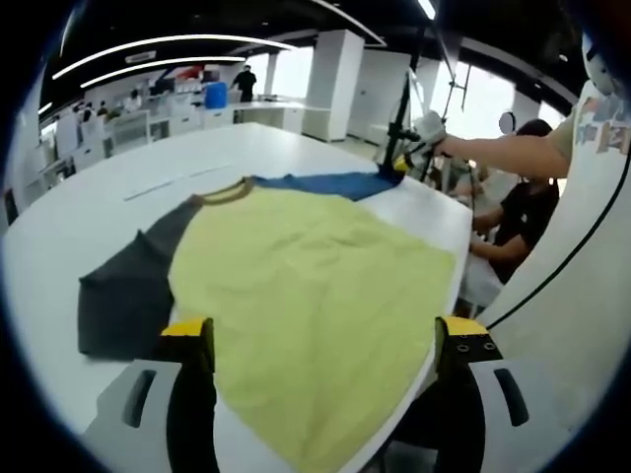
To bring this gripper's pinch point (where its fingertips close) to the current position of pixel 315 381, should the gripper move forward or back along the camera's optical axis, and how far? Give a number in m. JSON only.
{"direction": "forward", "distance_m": 0.025}

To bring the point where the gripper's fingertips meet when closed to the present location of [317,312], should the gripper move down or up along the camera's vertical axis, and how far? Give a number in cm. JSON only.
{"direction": "down", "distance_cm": 3.4}

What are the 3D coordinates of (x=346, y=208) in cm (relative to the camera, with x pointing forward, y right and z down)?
(37.4, 4.1, -4.4)

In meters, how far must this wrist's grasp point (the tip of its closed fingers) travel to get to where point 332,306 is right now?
0.101

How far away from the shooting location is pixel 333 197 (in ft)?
1.318

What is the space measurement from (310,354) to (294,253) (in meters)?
0.136

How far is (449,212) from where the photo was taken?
0.482 meters

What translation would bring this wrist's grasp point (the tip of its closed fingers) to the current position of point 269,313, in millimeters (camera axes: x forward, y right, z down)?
(74, -53, 32)

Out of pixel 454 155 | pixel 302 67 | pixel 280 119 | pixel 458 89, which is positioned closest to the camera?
pixel 454 155

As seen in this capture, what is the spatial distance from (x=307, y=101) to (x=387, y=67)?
2.050m

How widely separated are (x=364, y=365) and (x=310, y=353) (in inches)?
2.10

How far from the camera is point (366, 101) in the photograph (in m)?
4.155

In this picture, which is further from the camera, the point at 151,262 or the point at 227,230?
the point at 227,230

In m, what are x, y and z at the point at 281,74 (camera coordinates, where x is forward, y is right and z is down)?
(4.500, -1.174, -4.394)

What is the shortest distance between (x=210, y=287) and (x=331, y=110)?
13.953 feet

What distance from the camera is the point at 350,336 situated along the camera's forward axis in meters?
0.193

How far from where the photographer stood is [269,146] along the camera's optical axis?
2.193 feet

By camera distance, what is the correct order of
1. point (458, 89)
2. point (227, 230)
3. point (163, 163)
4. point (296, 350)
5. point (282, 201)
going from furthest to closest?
point (458, 89) > point (163, 163) > point (282, 201) > point (227, 230) > point (296, 350)

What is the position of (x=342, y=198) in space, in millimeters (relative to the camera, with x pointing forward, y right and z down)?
(392, 35, -65)

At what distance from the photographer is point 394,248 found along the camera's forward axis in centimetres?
31.9

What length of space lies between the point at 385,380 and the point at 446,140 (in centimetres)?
50.9

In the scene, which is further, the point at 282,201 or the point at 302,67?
the point at 302,67

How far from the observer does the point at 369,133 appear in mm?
4492

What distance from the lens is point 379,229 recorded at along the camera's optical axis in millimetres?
351

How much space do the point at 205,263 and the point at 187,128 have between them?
2311 mm

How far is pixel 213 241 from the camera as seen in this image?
0.859 ft
